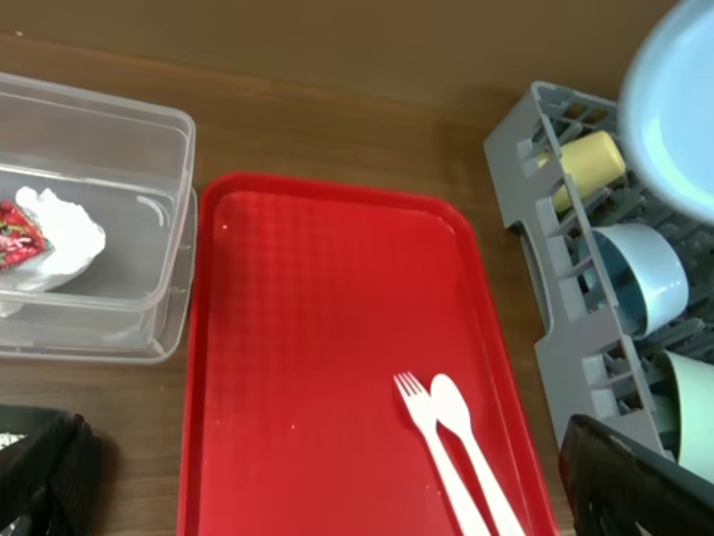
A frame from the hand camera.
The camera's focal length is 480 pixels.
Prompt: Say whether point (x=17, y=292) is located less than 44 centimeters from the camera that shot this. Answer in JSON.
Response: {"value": true}

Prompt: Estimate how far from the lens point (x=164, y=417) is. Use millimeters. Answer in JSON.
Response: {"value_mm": 356}

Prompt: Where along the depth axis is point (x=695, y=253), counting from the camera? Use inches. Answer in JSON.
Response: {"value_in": 23.6}

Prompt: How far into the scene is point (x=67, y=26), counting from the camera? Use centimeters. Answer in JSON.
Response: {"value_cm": 51.7}

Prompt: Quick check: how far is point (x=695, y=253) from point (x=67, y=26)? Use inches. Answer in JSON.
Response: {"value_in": 30.7}

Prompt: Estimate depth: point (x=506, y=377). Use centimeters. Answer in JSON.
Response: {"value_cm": 46.5}

